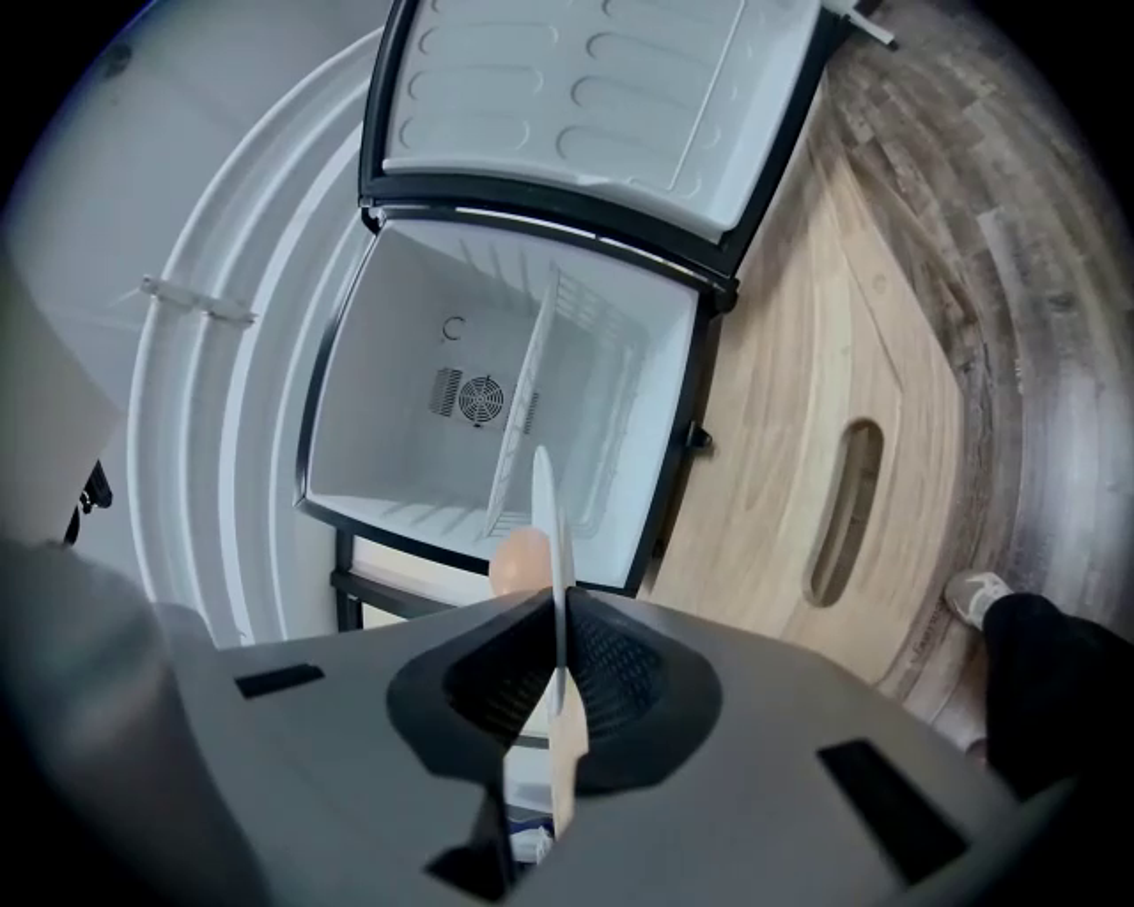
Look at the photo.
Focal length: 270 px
[request] Can I get the width of the round fan grille? Give it in cm. Just the number.
[reply] 8.0
[request] Tell me how far into the scene the round fan grille sits, measured from the camera. Give it in cm. Just the number.
[reply] 46.4
